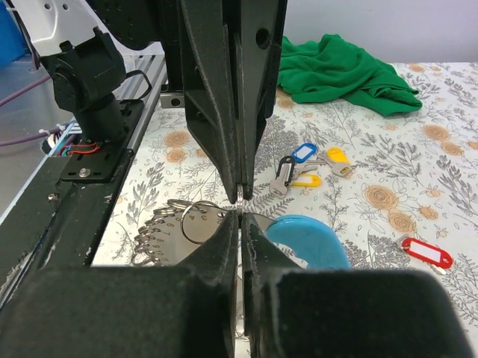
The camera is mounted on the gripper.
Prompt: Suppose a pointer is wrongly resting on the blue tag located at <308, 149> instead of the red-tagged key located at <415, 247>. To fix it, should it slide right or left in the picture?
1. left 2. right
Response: 2.

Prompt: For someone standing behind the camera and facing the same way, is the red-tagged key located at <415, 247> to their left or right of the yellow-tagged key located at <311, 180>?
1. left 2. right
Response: 2.

